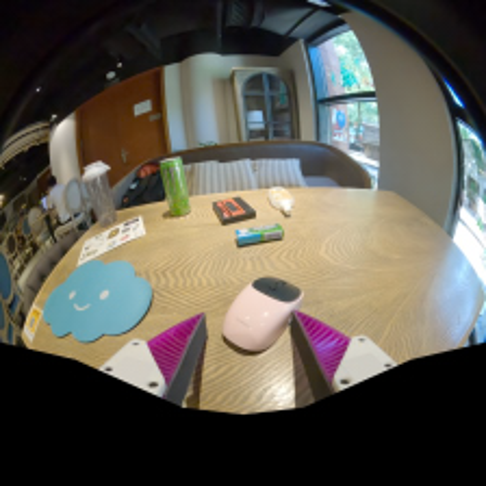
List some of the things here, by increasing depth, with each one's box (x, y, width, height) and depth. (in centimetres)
1. pink computer mouse: [223, 278, 81, 73], 16.8 cm
2. green blue battery: [234, 223, 50, 22], 33.0 cm
3. clear plastic cup: [82, 161, 35, 67], 40.6 cm
4. green can: [161, 156, 30, 61], 40.8 cm
5. white sticker sheet: [78, 217, 67, 48], 45.0 cm
6. striped cushion: [193, 161, 35, 34], 118.1 cm
7. striped cushion: [217, 158, 41, 33], 119.9 cm
8. striped cushion: [254, 158, 52, 31], 121.2 cm
9. black bag: [122, 169, 43, 39], 122.6 cm
10. brown leather sofa: [113, 141, 258, 67], 133.1 cm
11. striped cushion: [182, 165, 11, 30], 135.0 cm
12. glass door cabinet: [232, 67, 67, 74], 197.9 cm

